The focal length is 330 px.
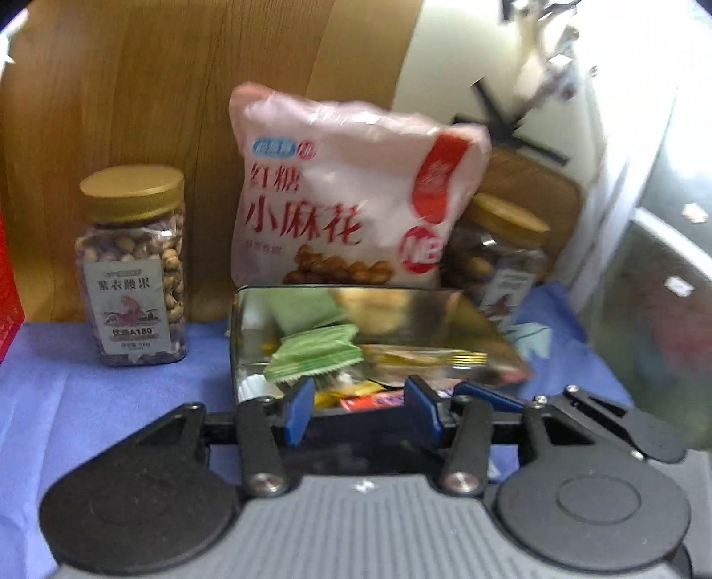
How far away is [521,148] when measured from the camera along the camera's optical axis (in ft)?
1.167

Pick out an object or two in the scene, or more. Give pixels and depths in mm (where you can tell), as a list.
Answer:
- pink bag (338, 191): 249 mm
- green snack pack (314, 352)
- blue tabletop (89, 401): 187 mm
- shiny tin (236, 339)

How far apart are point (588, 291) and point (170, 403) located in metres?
0.616

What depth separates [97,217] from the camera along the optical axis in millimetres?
170

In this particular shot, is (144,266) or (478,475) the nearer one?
(478,475)

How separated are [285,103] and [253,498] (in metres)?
0.267

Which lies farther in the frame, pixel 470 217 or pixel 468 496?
pixel 470 217

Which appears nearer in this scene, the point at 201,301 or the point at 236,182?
the point at 236,182

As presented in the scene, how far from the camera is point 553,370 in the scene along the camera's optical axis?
1.148ft

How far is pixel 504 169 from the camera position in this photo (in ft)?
1.150

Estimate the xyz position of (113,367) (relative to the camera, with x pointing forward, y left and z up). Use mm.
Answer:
(225, 218, -54)

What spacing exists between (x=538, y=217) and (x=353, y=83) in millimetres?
312

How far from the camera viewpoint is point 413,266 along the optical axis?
288mm

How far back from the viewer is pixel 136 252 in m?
0.194

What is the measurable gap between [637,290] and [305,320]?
515 millimetres

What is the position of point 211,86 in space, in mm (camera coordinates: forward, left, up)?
(213, 129, 186)

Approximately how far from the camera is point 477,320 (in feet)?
0.918

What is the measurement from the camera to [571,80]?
0.242 m
